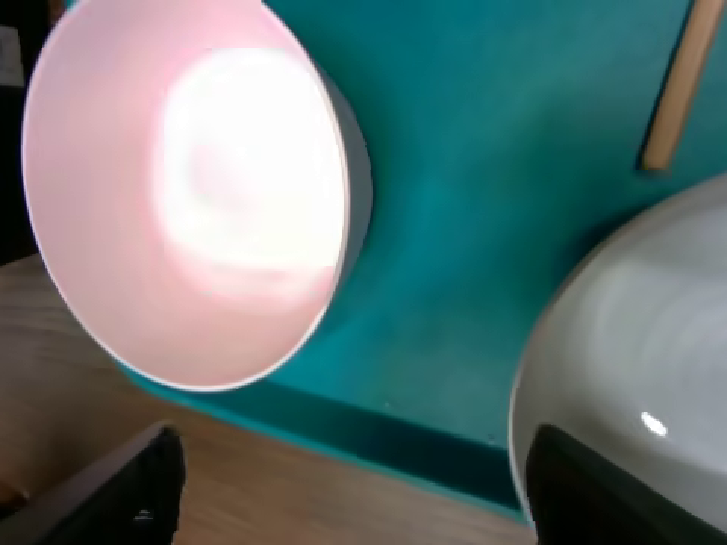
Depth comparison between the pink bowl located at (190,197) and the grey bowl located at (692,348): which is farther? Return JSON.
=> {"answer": "pink bowl"}
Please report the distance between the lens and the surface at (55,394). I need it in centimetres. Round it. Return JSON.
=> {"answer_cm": 26}
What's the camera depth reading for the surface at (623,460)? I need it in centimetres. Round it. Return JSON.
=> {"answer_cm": 15}
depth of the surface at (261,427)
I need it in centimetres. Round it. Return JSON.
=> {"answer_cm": 19}
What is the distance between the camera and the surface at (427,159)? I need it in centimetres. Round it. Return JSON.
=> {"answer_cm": 16}
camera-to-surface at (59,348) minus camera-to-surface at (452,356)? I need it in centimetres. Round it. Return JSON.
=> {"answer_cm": 8}
